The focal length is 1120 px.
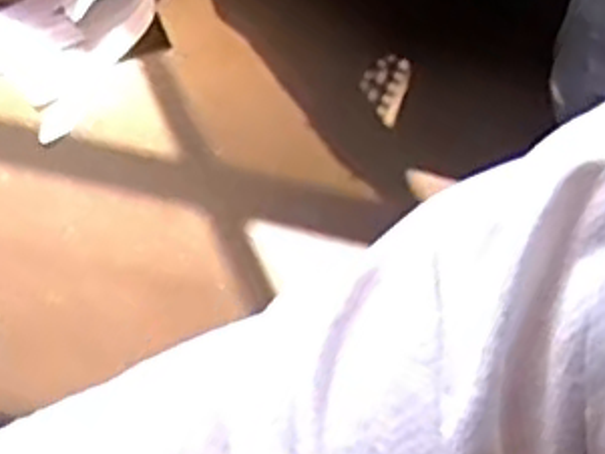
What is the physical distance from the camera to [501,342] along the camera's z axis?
16.4cm

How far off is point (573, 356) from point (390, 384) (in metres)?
0.034

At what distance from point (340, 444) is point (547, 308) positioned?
1.59 inches

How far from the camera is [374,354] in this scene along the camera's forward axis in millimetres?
186

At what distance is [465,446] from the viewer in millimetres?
163

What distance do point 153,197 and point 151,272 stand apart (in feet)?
0.497

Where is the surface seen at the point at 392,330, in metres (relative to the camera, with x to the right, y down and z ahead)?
(0.015, 0.017, 0.187)

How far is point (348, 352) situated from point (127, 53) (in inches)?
68.95

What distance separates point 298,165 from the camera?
168.5 centimetres

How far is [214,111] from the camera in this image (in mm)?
1788

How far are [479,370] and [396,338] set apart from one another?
2.4 centimetres

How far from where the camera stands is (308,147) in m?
1.703

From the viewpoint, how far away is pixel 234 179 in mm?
1693

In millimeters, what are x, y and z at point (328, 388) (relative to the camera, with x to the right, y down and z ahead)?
(4, 26, 188)

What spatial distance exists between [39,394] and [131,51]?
618 mm

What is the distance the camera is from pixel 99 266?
5.259 ft

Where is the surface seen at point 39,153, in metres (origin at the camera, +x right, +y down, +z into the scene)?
(-0.417, -0.118, 1.784)
